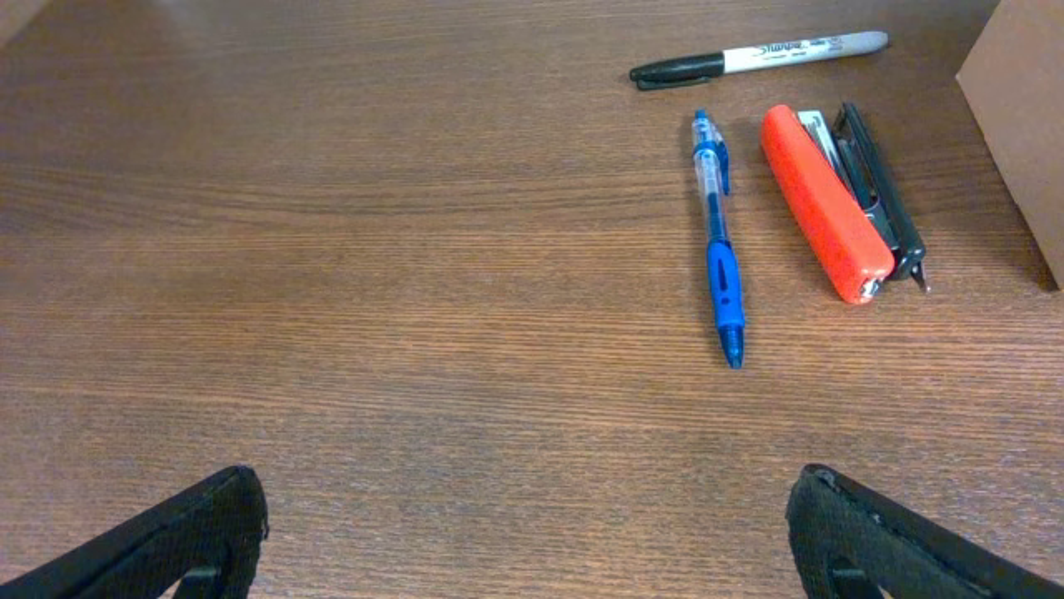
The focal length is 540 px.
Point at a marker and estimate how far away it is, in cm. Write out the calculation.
Location: (692, 69)
Edges: (632, 79), (886, 37)
Size in pixels = sqrt((886 - 632)^2 + (79 - 37)^2) = 257 px
Physical size: about 13.6 cm
Depth = focal length * physical size / size in pixels = 540 * 13.6 / 257 = 28.6 cm
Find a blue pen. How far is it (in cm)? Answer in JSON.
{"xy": [710, 150], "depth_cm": 26.1}
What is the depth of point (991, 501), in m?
0.173
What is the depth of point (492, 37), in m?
0.358
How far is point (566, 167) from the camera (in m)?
0.283
